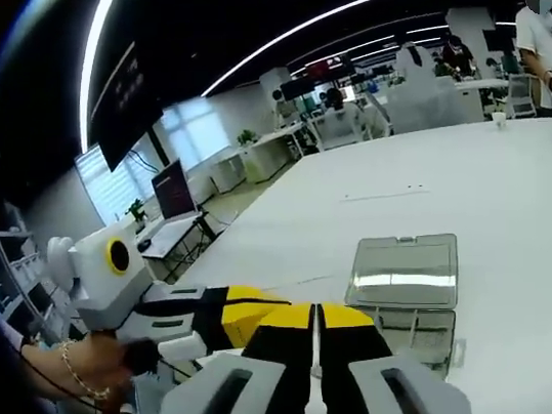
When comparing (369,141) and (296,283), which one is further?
(369,141)

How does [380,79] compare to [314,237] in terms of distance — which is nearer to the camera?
[314,237]

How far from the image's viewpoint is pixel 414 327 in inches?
7.80

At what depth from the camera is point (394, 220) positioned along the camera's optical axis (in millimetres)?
446

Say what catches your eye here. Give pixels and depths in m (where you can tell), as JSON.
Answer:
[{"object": "tabletop", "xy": [497, 193]}, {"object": "fixture", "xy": [402, 275], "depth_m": 0.262}]

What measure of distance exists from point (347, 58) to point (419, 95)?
189.1 cm

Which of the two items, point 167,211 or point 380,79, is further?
point 380,79

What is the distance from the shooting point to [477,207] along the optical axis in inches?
12.51

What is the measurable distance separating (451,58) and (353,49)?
294.7 centimetres

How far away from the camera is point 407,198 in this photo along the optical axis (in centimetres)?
49.1

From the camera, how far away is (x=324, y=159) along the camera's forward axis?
1131 millimetres

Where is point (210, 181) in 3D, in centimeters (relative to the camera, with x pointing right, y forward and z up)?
(-159.2, 503.2, 59.6)

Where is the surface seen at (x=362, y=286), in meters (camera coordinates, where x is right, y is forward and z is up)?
(0.126, 0.291, -0.121)

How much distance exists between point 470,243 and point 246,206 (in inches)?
129.24

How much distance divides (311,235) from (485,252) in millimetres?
423

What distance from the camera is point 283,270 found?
1.628 feet

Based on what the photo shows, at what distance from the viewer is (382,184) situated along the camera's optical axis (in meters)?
0.609

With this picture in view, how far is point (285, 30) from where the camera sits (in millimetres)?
2960
